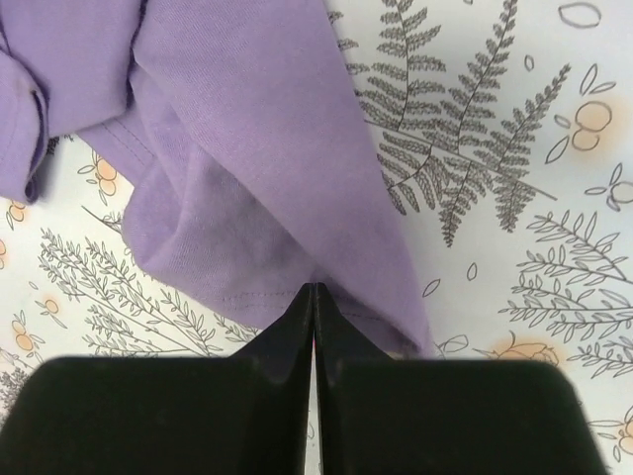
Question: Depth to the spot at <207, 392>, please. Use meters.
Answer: about 0.033 metres

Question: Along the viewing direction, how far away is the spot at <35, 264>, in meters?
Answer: about 0.201 metres

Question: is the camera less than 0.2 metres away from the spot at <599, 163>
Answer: yes

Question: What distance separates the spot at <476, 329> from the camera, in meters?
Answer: about 0.140 metres

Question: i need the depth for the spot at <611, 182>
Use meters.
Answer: about 0.112 metres

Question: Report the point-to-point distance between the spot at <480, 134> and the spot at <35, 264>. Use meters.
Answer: about 0.218 metres

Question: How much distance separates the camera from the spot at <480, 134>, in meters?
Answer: about 0.119 metres

